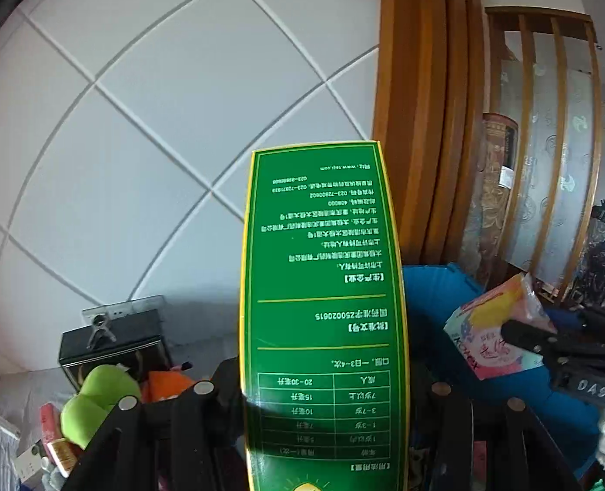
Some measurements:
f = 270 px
Looking at the spot at pixel (525,385) and the spot at pixel (292,350), what sits nearer the lens is the spot at pixel (292,350).
The distance of the spot at pixel (230,275) from the spot at pixel (525,385) is about 74.2 cm.
Measured from the camera, the spot at pixel (230,275) is 70.6 cm away.
The estimated depth of the spot at pixel (440,58) from the camera is 58.2 cm.
The camera depth at the spot at pixel (503,156) is 88.0 cm.
As for the spot at pixel (114,397) and the spot at pixel (172,161), the farther away is the spot at pixel (172,161).
